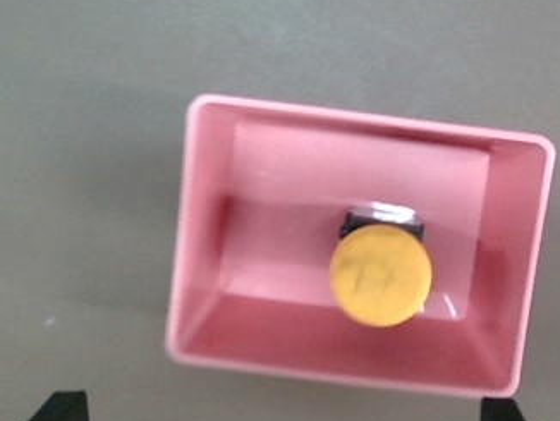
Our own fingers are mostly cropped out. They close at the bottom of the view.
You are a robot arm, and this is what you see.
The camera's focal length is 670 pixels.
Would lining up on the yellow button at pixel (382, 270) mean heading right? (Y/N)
Y

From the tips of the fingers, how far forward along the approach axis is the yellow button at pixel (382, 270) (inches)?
3 in

